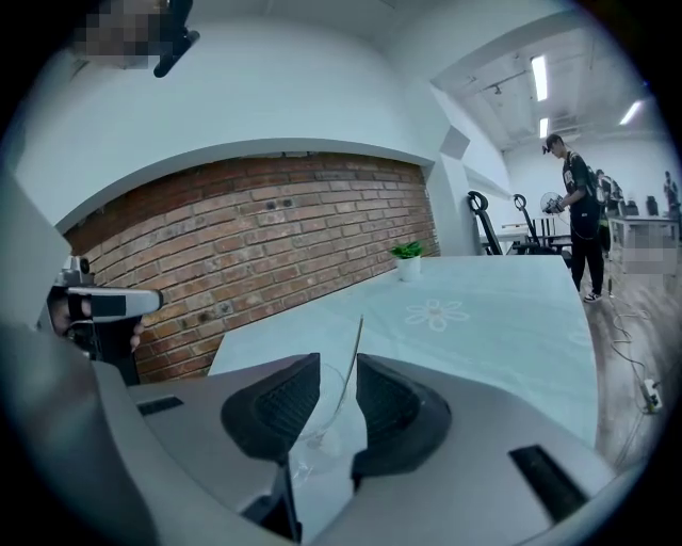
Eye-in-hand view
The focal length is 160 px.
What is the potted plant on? The potted plant is on the pale table.
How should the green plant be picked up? Grip it gently by the white pot and keep it upright, avoiding the leaves.
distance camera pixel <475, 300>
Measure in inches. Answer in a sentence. As far as I can tell, pixel <475, 300> is 13.3in from the camera.
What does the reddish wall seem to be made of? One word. Brick
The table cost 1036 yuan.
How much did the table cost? The table cost 1036 yuan.
